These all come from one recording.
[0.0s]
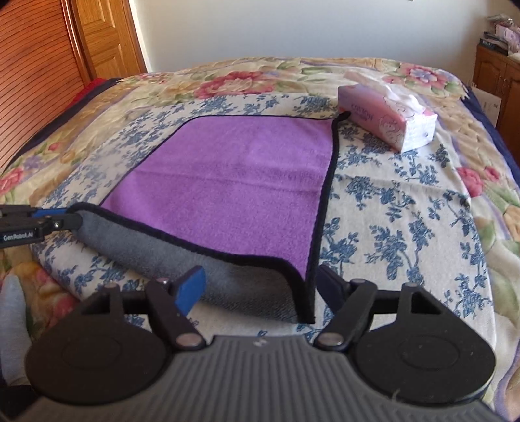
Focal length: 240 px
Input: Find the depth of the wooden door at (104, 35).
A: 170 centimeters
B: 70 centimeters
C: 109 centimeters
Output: C
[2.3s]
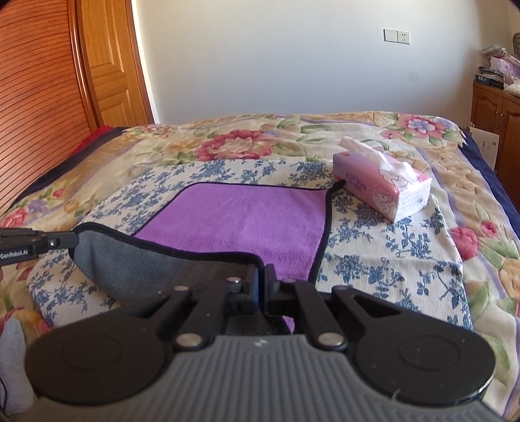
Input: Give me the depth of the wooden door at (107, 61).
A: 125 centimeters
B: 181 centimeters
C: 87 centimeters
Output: A
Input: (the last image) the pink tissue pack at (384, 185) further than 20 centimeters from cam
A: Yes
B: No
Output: A
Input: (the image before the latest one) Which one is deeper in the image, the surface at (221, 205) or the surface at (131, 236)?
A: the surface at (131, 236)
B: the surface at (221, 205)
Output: B
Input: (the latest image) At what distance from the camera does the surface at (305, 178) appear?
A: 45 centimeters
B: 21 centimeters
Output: A
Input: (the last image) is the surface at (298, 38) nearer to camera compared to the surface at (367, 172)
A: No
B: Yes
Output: A
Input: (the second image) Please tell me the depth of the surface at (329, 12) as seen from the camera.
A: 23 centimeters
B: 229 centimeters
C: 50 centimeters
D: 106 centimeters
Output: D
